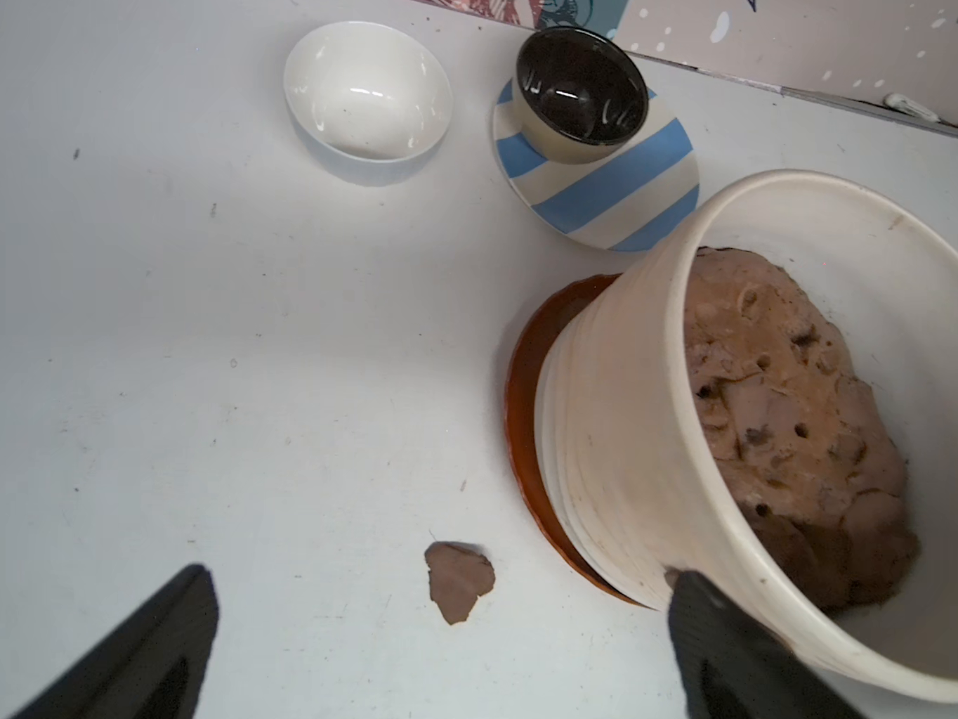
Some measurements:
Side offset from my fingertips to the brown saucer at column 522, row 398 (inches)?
2.0 in to the right
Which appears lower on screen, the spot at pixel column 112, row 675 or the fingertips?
the spot at pixel column 112, row 675
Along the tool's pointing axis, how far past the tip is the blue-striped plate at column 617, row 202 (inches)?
14.1 in
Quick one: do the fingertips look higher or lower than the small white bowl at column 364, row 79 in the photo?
lower
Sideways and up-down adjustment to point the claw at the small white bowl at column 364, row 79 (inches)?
2.5 in to the left, 3.1 in up
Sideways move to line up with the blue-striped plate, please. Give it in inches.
6.0 in to the right
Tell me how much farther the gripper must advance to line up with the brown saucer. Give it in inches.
8.0 in
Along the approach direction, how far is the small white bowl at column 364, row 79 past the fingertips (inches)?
13.7 in
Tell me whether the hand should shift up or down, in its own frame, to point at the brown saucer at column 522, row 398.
down
